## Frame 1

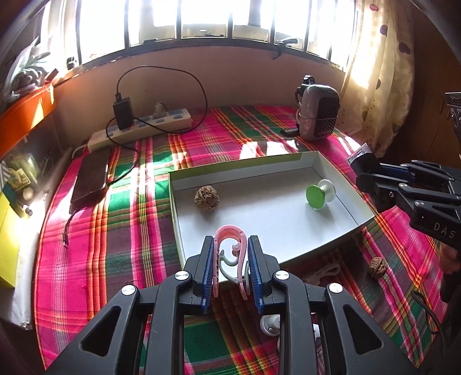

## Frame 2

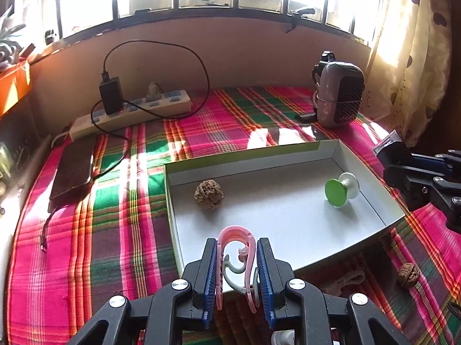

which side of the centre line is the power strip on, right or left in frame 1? Left.
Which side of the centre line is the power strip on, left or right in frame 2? Left.
